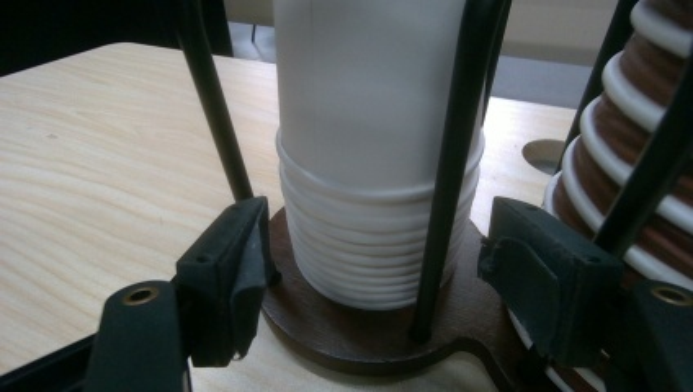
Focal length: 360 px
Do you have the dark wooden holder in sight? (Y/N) Y.
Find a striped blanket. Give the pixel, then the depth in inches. This image doesn't seem to have a striped blanket in it.
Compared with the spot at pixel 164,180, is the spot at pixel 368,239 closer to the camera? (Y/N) Y.
